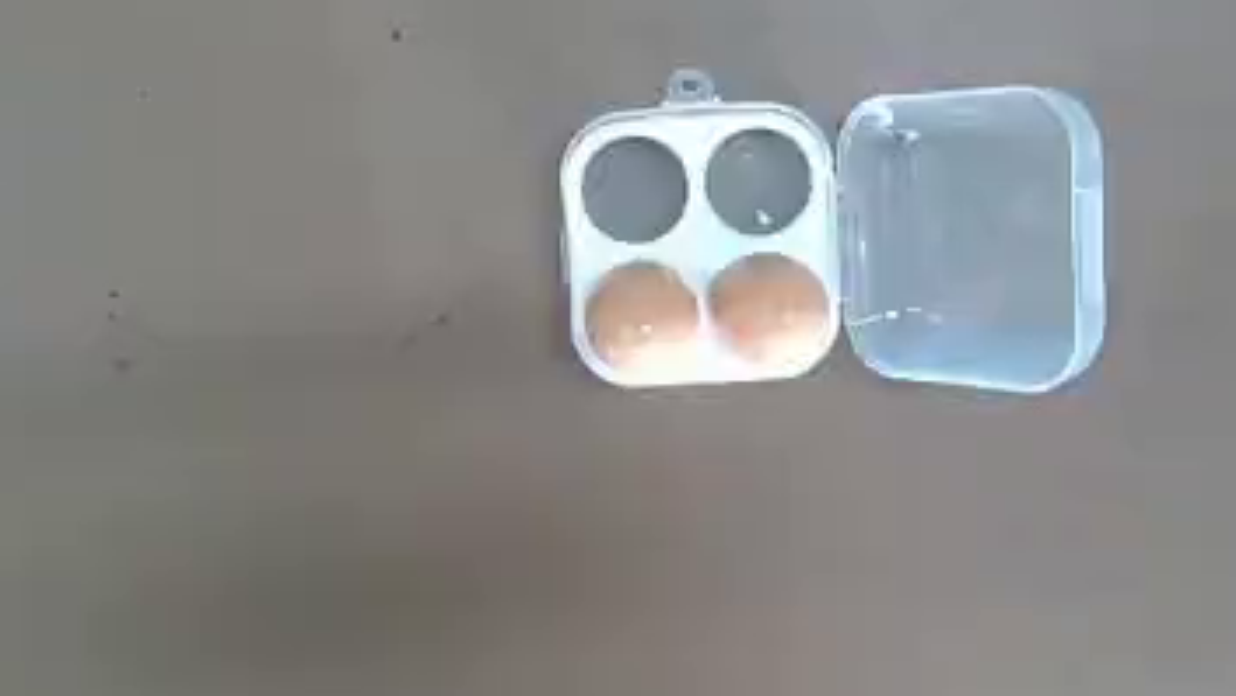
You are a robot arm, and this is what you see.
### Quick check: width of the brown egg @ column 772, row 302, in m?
I'd say 0.048 meters.

